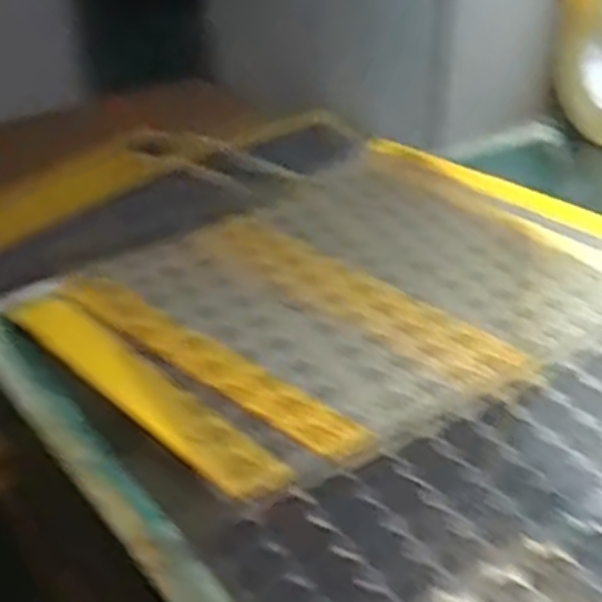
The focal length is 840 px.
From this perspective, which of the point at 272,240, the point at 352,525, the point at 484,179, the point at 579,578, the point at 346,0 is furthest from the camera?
the point at 346,0

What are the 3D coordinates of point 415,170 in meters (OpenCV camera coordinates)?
(0.109, -0.120, 0.807)

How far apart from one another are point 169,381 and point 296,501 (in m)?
0.134

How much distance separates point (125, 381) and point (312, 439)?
13.1cm

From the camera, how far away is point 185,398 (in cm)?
53.0

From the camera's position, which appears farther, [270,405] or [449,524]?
[270,405]

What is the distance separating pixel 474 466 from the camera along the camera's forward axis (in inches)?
18.50

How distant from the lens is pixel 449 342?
0.570m

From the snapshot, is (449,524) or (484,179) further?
(484,179)

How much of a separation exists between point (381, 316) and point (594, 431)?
0.180 meters

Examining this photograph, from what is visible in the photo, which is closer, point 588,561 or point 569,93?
point 588,561

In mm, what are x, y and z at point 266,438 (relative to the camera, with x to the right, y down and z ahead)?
(-20, 82, 499)

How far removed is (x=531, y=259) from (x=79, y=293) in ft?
1.132

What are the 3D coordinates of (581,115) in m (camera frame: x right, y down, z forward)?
(0.287, -0.188, 0.868)

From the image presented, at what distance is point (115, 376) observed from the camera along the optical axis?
1.804ft

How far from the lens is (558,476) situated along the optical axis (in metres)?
0.456

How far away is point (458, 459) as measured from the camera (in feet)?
1.561

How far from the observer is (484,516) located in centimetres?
43.5

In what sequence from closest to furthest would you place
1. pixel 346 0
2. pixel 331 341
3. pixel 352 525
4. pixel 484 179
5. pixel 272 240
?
pixel 352 525
pixel 331 341
pixel 272 240
pixel 484 179
pixel 346 0

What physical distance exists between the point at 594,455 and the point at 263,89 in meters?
1.071

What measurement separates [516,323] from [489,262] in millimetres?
88

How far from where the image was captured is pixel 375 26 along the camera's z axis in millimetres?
1291

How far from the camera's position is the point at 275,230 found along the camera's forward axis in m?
0.717
